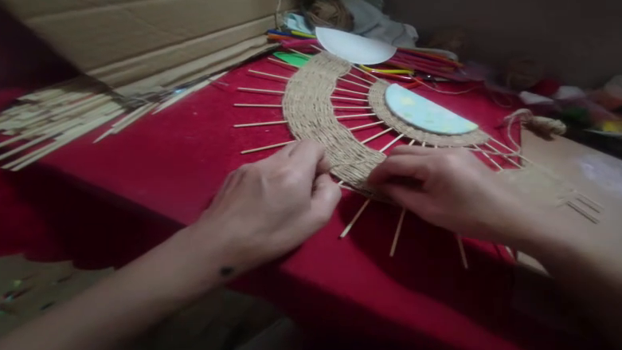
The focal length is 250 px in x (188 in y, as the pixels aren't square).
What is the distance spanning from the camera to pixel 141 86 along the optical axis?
27.0 centimetres

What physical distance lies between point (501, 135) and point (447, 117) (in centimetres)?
9.4

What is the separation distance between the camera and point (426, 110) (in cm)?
28.1

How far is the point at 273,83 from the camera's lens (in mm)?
318

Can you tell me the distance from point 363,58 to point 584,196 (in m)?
0.37

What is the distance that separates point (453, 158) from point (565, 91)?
44.1 centimetres

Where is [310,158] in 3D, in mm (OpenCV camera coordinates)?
(0, -15, 175)

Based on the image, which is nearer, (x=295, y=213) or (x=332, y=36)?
(x=295, y=213)

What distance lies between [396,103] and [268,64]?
0.633ft

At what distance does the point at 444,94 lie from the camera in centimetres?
33.9

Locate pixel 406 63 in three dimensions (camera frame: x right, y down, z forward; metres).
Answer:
(0.152, -0.242, 0.362)

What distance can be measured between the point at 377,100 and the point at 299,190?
0.22m

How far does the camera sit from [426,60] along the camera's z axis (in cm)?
36.1

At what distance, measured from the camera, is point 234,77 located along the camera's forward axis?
318mm

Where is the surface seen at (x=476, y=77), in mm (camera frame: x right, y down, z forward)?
(306, -239, 391)

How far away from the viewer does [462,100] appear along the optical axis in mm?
339

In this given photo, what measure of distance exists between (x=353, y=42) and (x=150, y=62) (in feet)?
0.88

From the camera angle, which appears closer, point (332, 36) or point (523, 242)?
point (523, 242)

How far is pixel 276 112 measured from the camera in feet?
0.94

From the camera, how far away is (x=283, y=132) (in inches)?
10.74
